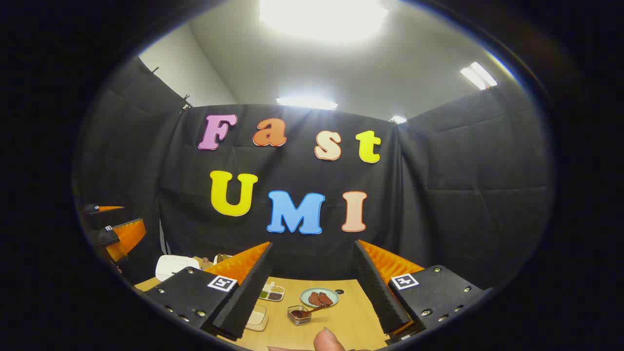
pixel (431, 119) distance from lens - 78.0 cm
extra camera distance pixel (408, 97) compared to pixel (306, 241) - 123.2 cm
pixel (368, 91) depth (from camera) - 229.4 cm
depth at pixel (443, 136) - 68.2 cm
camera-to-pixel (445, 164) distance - 65.1 cm
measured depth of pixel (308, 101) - 276.9 cm
